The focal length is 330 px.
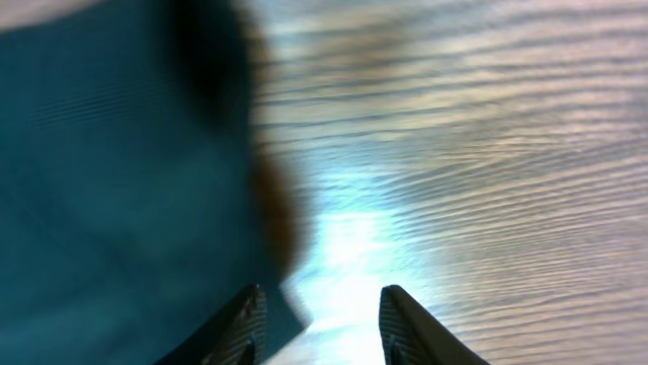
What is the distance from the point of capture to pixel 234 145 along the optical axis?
0.150 m

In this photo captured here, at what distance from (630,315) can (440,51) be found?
19.5cm

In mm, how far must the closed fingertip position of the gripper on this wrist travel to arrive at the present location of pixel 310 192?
71

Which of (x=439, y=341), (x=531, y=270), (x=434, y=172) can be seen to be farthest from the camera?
(x=531, y=270)

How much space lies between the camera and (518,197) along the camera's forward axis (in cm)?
15.6

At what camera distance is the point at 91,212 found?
167 millimetres

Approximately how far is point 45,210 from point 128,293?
64 mm

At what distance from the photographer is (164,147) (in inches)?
5.93

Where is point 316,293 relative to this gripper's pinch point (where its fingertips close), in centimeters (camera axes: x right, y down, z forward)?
(-0.3, 3.0, 9.6)

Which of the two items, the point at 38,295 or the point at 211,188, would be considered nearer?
the point at 211,188

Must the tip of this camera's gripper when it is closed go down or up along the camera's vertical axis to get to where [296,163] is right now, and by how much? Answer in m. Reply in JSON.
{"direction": "up", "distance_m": 0.043}

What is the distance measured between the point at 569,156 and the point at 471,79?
60 millimetres

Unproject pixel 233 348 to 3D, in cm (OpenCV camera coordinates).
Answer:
(-1.8, 3.5, 6.8)

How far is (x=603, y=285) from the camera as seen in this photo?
18.0 centimetres

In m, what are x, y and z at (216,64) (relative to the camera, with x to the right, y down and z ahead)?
(-0.043, -0.048, 0.134)

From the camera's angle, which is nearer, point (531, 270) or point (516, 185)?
point (516, 185)

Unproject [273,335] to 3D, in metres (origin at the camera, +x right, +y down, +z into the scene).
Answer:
(-0.030, 0.098, 0.208)

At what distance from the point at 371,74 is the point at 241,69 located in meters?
0.053

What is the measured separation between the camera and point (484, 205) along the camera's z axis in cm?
15.9

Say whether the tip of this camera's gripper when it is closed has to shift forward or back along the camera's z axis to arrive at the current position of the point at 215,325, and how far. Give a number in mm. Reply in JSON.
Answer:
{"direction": "back", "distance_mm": 28}

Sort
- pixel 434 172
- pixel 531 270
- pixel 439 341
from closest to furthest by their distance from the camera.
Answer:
pixel 439 341 < pixel 434 172 < pixel 531 270

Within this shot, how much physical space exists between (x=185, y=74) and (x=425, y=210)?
4.93 inches

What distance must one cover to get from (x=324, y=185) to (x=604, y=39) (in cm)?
12.5

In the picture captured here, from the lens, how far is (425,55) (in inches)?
5.07

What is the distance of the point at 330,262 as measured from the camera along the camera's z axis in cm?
17.9

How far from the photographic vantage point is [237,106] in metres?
0.141

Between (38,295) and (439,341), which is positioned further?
(38,295)
